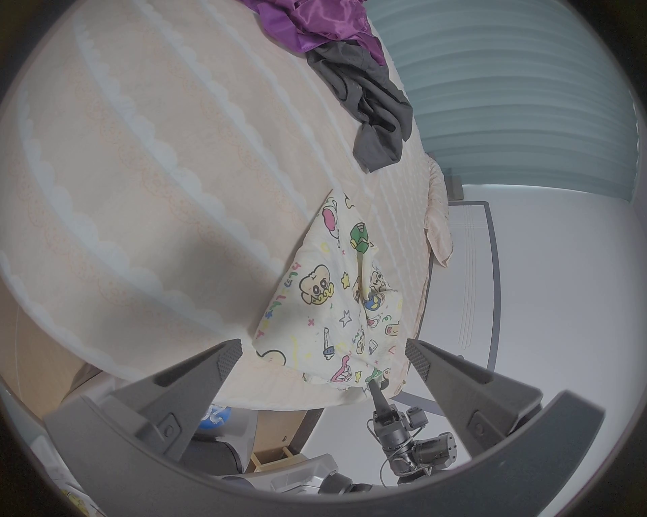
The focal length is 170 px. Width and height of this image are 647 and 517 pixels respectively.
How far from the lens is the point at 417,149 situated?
0.750 meters

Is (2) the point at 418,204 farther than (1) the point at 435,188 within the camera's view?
No

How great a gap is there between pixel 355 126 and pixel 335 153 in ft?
0.362

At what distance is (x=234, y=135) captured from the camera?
0.128 meters

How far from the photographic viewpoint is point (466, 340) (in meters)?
0.676

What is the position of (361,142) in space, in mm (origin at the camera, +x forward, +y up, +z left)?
(271, 206, -67)

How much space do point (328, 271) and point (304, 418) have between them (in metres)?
1.179

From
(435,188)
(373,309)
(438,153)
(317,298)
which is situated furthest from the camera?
(438,153)

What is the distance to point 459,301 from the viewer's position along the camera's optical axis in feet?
2.638

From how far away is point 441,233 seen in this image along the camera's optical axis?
33.39 inches

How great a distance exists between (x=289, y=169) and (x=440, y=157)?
68.63 inches

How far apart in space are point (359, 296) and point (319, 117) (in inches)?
10.72

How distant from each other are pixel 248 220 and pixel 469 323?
1.072m

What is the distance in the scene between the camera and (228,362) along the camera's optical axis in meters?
0.075

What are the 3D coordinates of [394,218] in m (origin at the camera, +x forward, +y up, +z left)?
(0.448, 0.109, -0.194)

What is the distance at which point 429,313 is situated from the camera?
0.866m

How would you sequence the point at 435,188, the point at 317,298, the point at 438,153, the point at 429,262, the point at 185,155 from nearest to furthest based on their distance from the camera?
the point at 185,155, the point at 317,298, the point at 435,188, the point at 429,262, the point at 438,153

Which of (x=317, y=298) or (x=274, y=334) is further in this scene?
(x=317, y=298)

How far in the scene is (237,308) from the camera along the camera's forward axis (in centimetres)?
14.5

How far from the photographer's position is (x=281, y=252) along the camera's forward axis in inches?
7.13

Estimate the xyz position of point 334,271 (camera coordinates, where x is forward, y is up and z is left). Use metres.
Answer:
(0.197, -0.014, -0.013)

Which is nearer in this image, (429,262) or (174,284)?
(174,284)

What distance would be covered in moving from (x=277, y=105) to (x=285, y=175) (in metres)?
0.088
